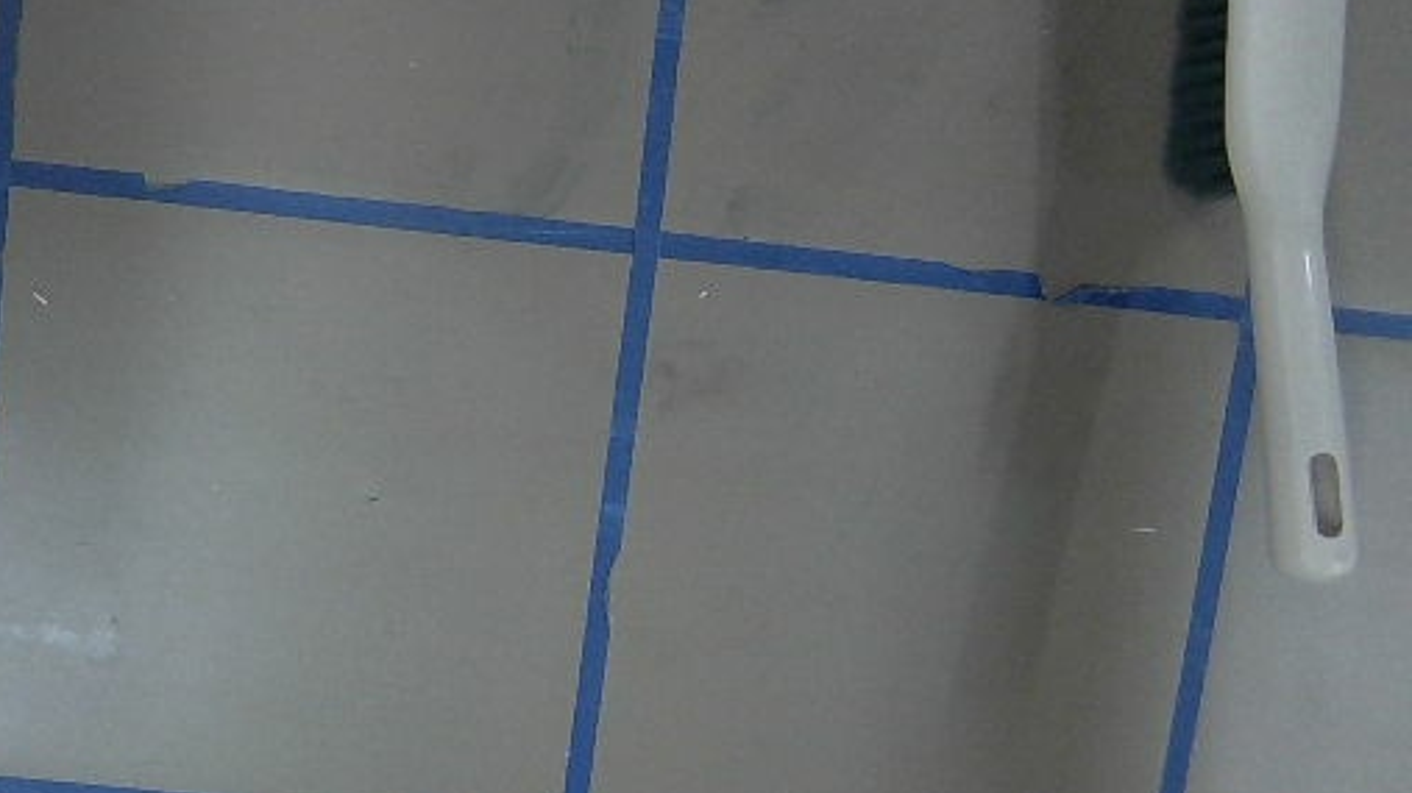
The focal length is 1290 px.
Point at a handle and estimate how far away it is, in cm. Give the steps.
Location: (1290, 290)
Edges: (1288, 231), (1316, 581)
Apparent span = sqrt((1316 - 1288)^2 + (581 - 231)^2) = 351 px
Actual span: about 11.9 cm
Depth = focal length * actual span / apparent span = 1290 * 11.9 / 351 = 43.7 cm
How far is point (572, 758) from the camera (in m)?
0.510
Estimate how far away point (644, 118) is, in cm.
48.5
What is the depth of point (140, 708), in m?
0.504
